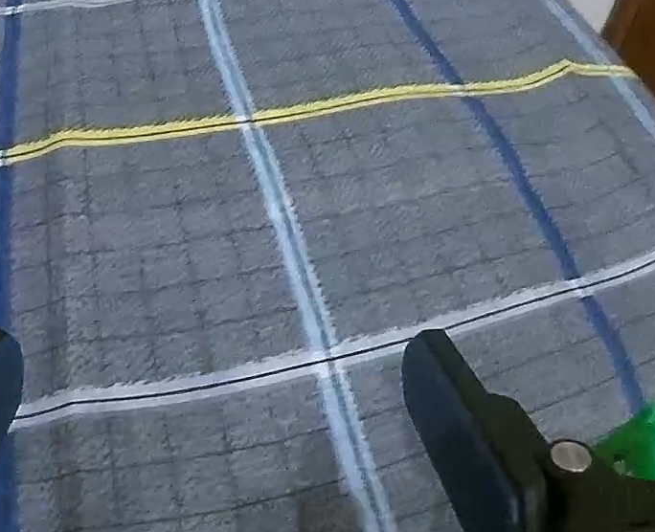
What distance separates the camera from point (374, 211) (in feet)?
0.719

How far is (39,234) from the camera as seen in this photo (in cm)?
19.1

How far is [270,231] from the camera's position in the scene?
0.683ft

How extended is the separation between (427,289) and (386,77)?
0.111m

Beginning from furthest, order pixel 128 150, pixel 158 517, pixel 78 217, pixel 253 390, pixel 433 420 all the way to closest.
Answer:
pixel 128 150
pixel 78 217
pixel 253 390
pixel 158 517
pixel 433 420

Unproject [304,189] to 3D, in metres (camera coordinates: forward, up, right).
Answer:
(0.220, 0.028, -0.009)

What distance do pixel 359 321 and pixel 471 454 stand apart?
0.108 metres

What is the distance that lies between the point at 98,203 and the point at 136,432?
8.8 cm

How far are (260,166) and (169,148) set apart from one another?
37 millimetres

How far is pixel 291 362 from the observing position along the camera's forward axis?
0.182m

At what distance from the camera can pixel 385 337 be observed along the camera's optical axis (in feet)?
0.628

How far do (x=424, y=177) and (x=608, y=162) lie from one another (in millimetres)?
97

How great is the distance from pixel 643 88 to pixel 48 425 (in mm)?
328

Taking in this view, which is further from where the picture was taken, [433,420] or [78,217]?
[78,217]

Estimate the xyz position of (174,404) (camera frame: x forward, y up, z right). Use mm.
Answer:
(167, -42, -44)

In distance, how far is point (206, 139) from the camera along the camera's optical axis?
22.8cm

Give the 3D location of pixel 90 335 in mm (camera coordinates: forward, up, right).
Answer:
(174, -23, -73)

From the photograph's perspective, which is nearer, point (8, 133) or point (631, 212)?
point (8, 133)

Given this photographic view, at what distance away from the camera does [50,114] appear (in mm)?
221

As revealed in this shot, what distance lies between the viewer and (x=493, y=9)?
12.07 inches

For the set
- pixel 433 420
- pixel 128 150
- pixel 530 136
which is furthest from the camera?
pixel 530 136

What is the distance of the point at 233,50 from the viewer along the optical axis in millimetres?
261

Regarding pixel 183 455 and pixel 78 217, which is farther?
pixel 78 217
